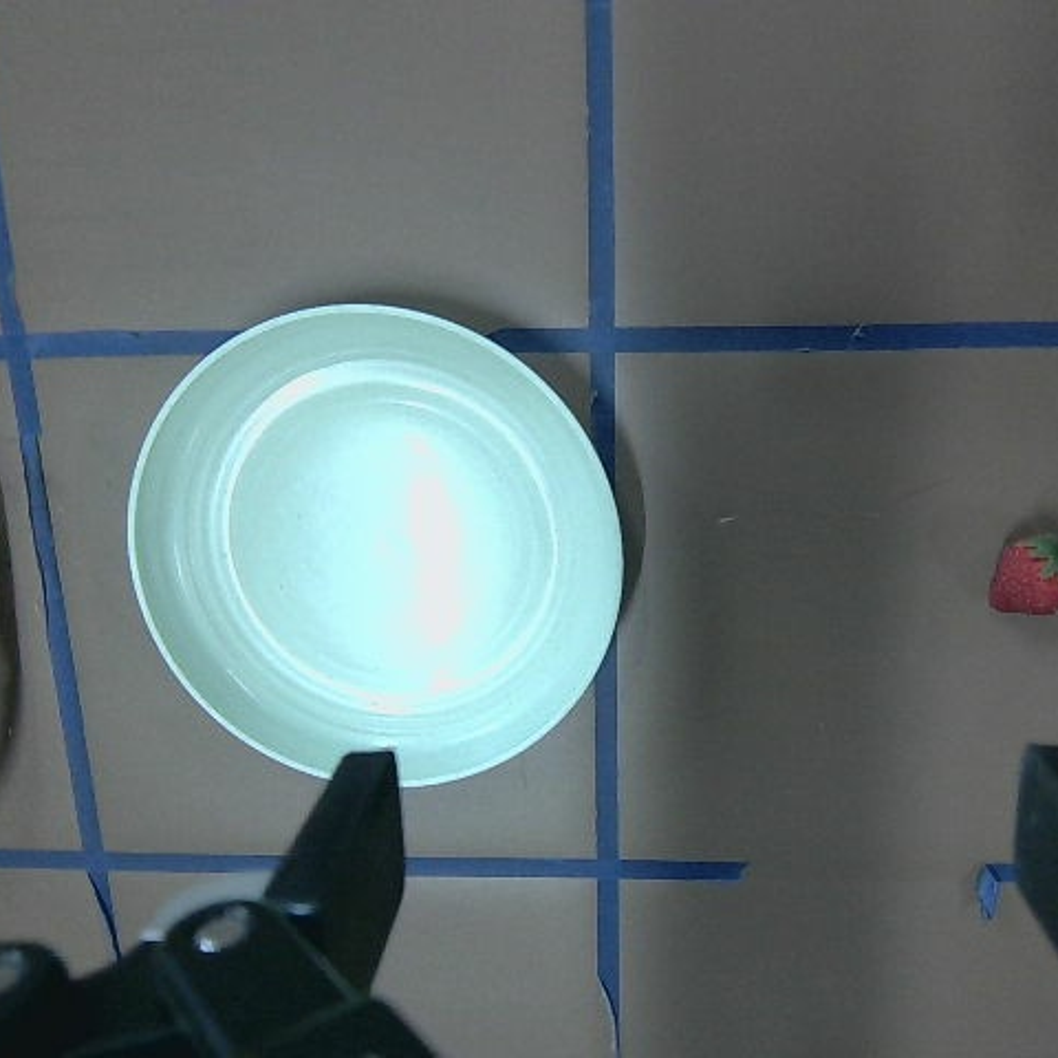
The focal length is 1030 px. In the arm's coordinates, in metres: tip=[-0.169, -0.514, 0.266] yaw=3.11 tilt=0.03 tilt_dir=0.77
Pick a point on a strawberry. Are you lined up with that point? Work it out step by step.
Strawberry: pixel (1039, 567)
Going straight down, the gripper lands at: (690, 472)
Offset right in the image ≈ 0.132 m
Offset up in the image ≈ -0.034 m
Image right, in the arm's axes = (cos(yaw), sin(yaw)) = (cos(3.11), sin(3.11)) = (-1.000, 0.032)
Image up, in the arm's axes = (-sin(yaw), cos(yaw)) = (-0.032, -1.000)
Move = offset right × image right + offset up × image up = 0.132 × (-1.000, 0.032) + (-0.034) × (-0.032, -1.000) = (-0.131, 0.038) m
Target = tip + move = (-0.169, -0.514) + (-0.131, 0.038) = (-0.300, -0.476) m
Length of the move = √((-0.131)² + 0.038²) = 0.136 m
Lined up (within 0.02 m)? 0.136 ≥ 0.02, so no
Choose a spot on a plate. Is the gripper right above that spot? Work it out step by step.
Plate: pixel (378, 527)
Going straight down, the gripper lands at: (690, 472)
Offset right in the image ≈ -0.127 m
Offset up in the image ≈ -0.021 m
Image right, in the arm's axes = (cos(yaw), sin(yaw)) = (cos(3.11), sin(3.11)) = (-1.000, 0.032)
Image up, in the arm's axes = (-sin(yaw), cos(yaw)) = (-0.032, -1.000)
Move = offset right × image right + offset up × image up = -0.127 × (-1.000, 0.032) + (-0.021) × (-0.032, -1.000) = (0.128, 0.017) m
Target = tip + move = (-0.169, -0.514) + (0.128, 0.017) = (-0.041, -0.497) m
Length of the move = √(0.128² + 0.017²) = 0.129 m
Lined up (within 0.02 m)? 0.129 ≥ 0.02, so no
